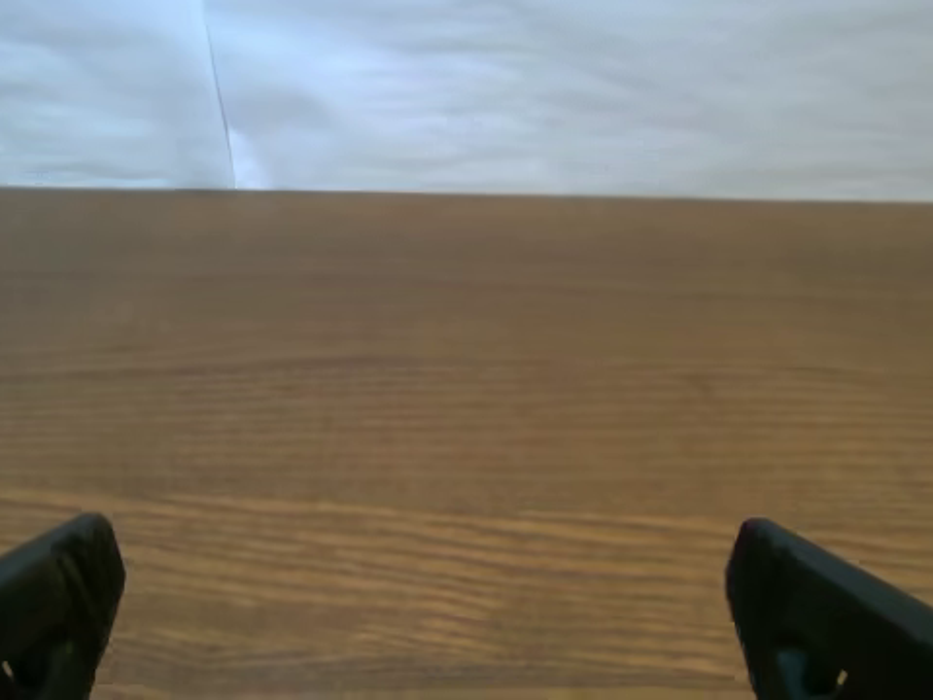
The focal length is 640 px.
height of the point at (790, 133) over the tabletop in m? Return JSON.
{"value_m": 0.062}
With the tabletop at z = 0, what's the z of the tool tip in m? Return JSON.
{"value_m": 0.156}
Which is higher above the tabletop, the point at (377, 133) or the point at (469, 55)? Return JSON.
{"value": "point at (469, 55)"}
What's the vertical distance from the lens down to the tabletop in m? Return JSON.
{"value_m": 0.240}
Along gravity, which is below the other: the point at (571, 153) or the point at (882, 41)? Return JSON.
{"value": "point at (571, 153)"}
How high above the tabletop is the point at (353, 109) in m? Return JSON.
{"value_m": 0.078}
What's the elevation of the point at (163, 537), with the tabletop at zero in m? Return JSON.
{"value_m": 0.000}
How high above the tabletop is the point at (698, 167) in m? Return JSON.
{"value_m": 0.030}
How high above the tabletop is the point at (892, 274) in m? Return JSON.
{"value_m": 0.000}
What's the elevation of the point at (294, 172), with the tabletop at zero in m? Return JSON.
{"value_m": 0.018}
